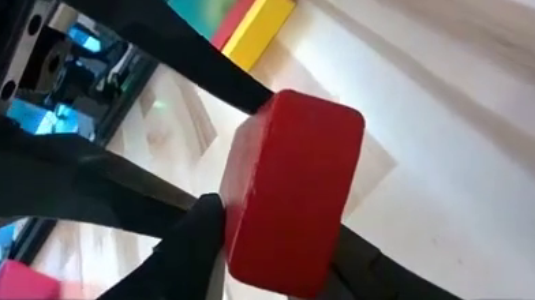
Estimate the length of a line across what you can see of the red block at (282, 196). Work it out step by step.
Real size ≈ 3.3 cm
Edge pixels: (258, 287), (309, 97)
Size in the image = sqrt((309 - 258)^2 + (287 - 97)^2) = 197 px
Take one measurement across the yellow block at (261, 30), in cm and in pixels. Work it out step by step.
Real size ≈ 2.8 cm
Edge pixels: (243, 18), (272, 38)
Size in the image = sqrt((272 - 243)^2 + (38 - 18)^2) = 35 px
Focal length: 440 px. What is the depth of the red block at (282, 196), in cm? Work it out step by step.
Distance from the camera = focal length * real size / size in the image = 440 * 3.3 / 197 = 7.4 cm
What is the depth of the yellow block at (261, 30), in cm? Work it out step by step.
Distance from the camera = focal length * real size / size in the image = 440 * 2.8 / 35 = 35.2 cm
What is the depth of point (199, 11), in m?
0.409
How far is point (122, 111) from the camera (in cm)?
58.7
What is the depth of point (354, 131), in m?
0.074
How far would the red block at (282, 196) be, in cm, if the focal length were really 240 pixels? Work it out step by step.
Distance from the camera = focal length * real size / size in the image = 240 * 3.3 / 197 = 4.0 cm
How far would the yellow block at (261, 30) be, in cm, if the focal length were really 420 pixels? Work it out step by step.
Distance from the camera = focal length * real size / size in the image = 420 * 2.8 / 35 = 33.6 cm
